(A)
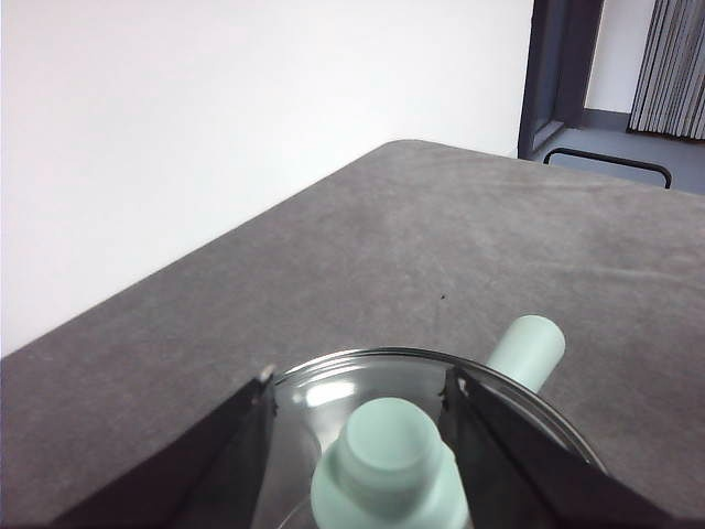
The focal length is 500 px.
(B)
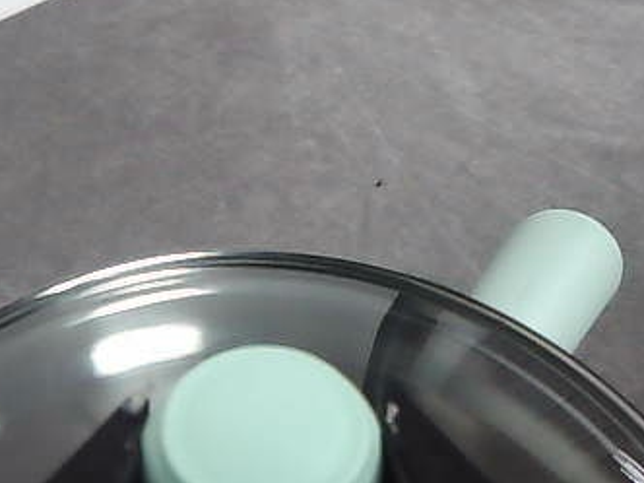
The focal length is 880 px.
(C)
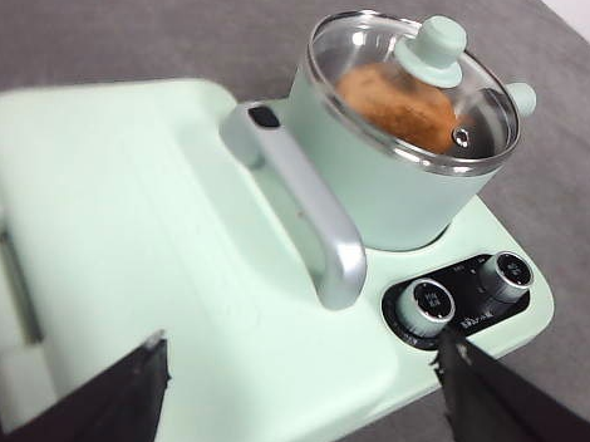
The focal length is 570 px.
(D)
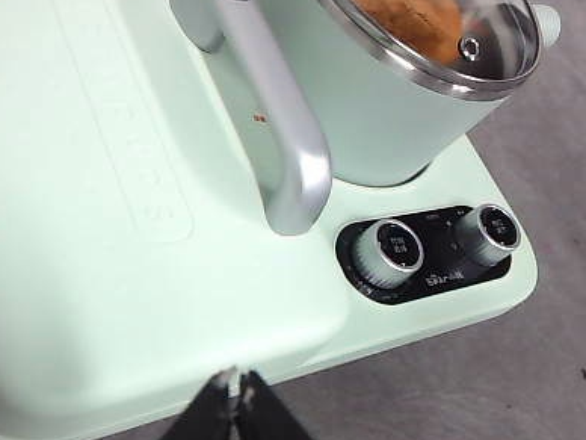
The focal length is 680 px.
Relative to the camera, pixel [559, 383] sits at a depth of 482 mm.
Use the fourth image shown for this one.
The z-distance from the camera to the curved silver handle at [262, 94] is 301 mm.
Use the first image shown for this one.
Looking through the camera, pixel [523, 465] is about 78 mm away.
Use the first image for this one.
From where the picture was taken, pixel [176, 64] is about 507 mm away.
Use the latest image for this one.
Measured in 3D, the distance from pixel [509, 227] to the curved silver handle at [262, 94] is 188 mm.
